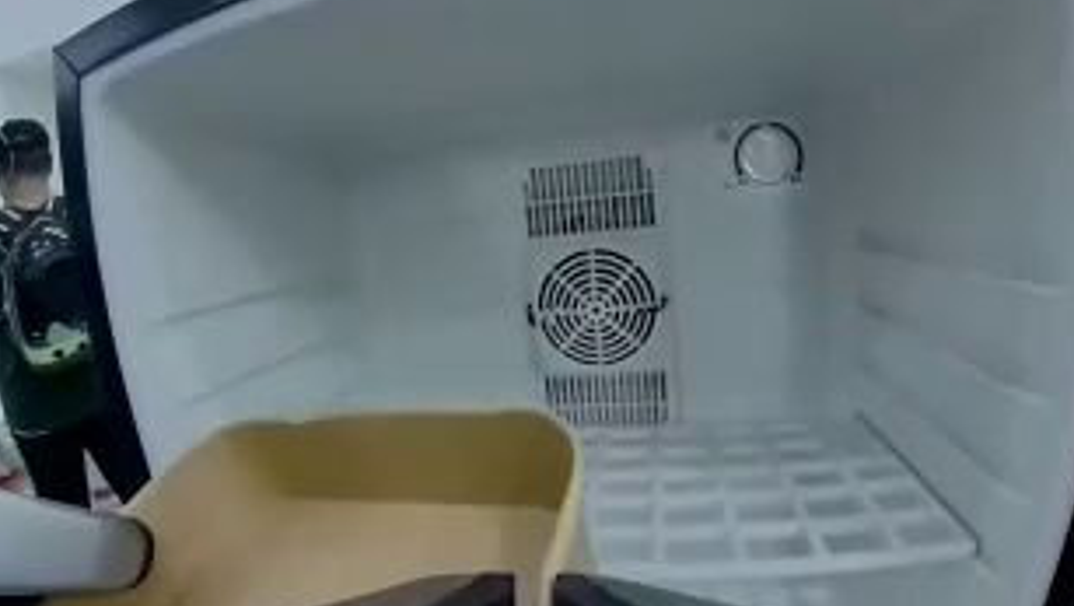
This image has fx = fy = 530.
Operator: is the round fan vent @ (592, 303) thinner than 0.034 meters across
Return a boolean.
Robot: False
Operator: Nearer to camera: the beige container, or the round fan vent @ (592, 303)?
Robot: beige container
